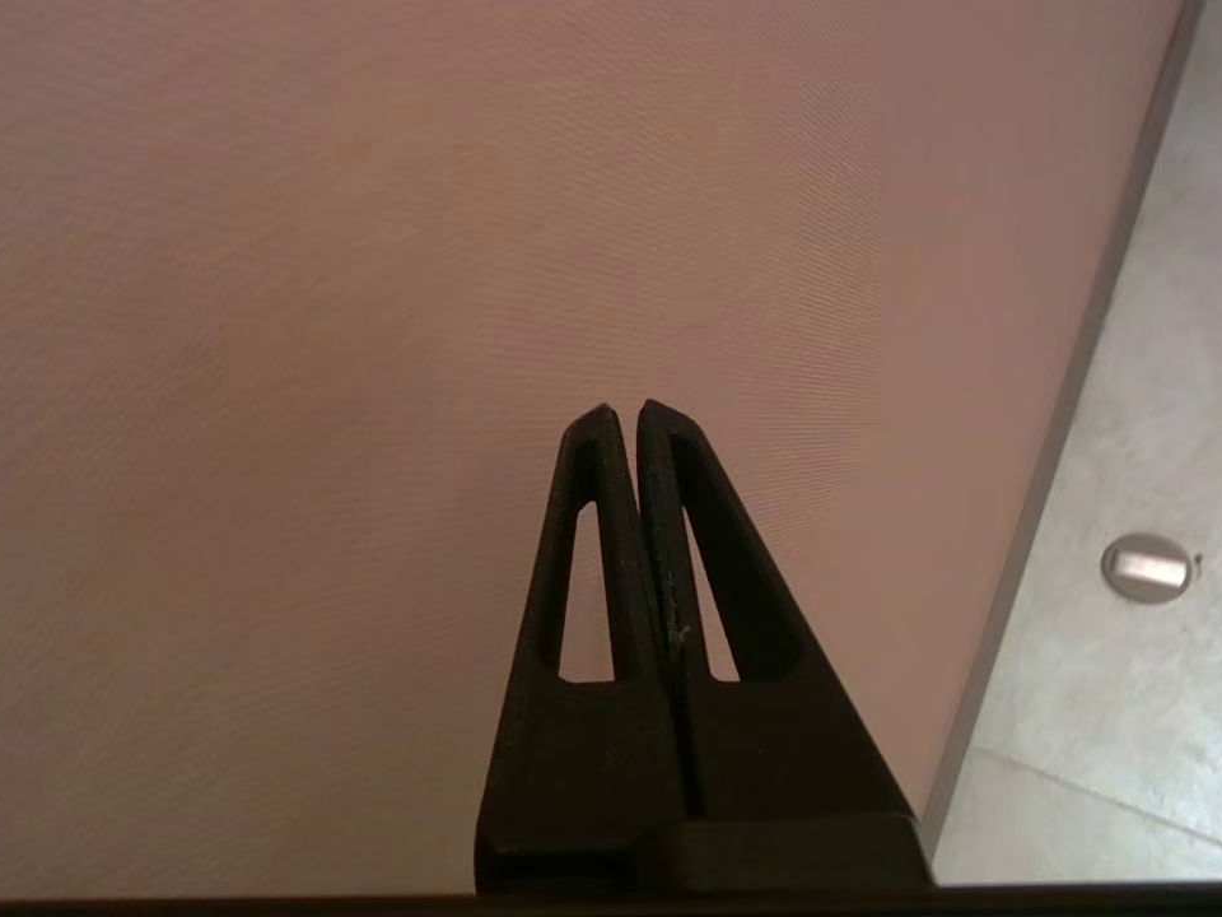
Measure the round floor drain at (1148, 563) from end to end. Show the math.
Physical size ≈ 5.9 cm
Edge pixels: (1130, 600), (1162, 536)
Size in the image = sqrt((1162 - 1130)^2 + (600 - 536)^2) = 72 px
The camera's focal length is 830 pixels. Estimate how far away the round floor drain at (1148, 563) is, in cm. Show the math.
Distance from the camera = focal length * physical size / size in the image = 830 * 5.9 / 72 = 68.0 cm
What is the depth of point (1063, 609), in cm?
68.2
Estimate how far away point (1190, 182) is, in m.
0.772
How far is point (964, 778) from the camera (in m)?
0.658
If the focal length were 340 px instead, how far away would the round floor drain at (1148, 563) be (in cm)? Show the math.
Distance from the camera = focal length * physical size / size in the image = 340 * 5.9 / 72 = 27.9 cm
